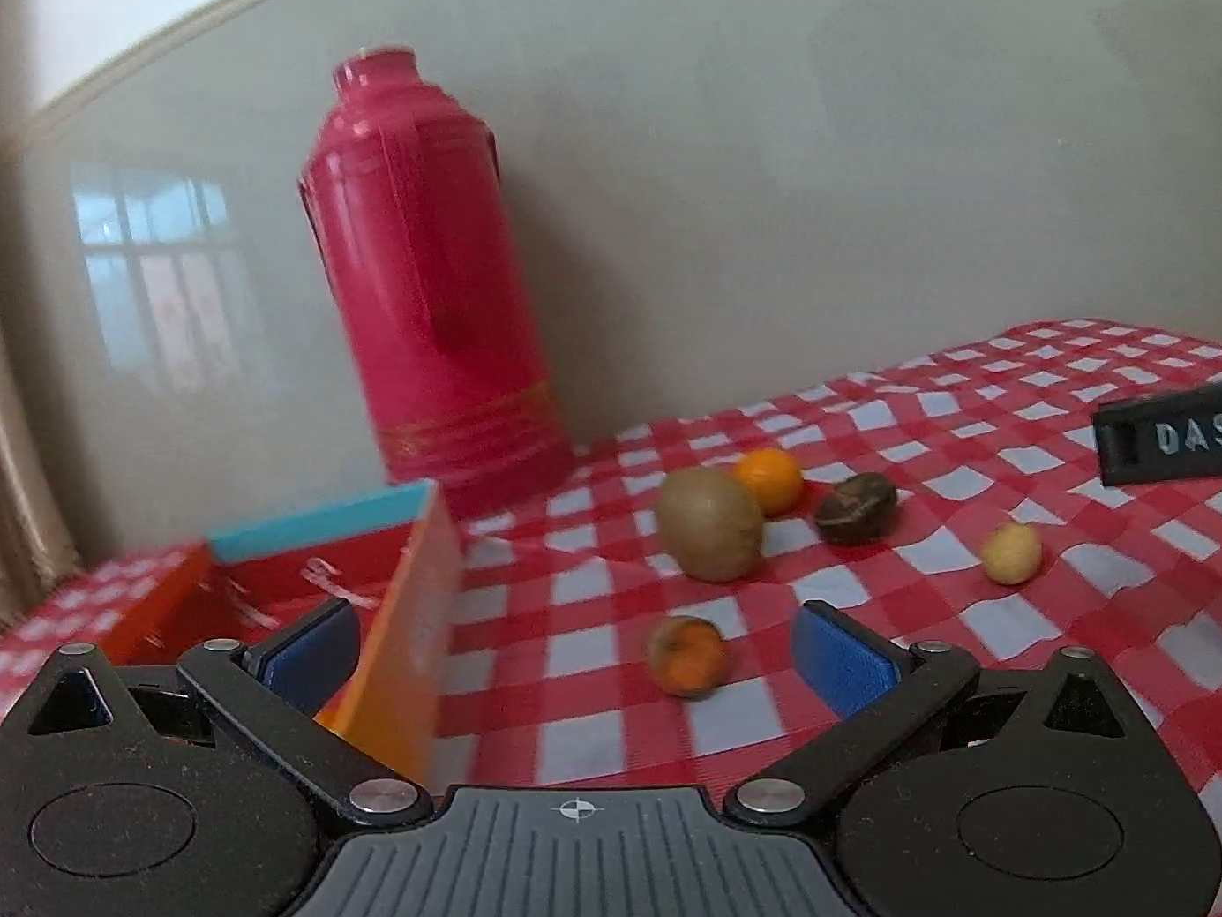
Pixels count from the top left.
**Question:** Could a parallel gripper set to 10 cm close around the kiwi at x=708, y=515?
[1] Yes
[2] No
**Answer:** 1

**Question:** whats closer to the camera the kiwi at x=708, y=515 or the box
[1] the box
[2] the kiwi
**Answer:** 2

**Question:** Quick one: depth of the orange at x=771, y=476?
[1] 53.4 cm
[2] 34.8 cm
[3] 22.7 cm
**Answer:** 2

